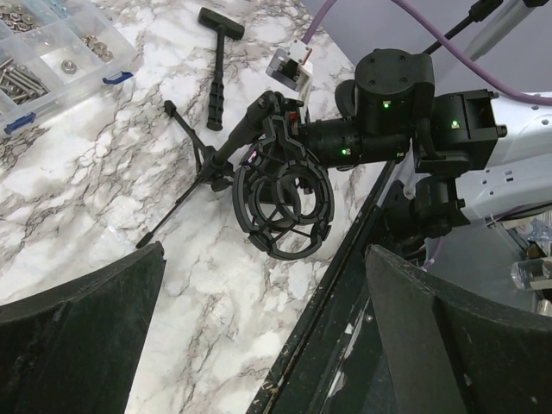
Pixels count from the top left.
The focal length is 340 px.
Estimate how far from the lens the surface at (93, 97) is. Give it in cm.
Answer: around 39.9 centimetres
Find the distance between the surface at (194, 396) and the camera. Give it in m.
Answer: around 0.360 metres
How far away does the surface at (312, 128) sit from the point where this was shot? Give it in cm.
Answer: around 37.0 centimetres
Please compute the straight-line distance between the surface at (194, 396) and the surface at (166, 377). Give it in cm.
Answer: around 3.7 centimetres
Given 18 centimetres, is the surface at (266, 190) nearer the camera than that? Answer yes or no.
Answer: no
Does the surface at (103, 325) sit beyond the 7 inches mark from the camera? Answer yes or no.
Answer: no
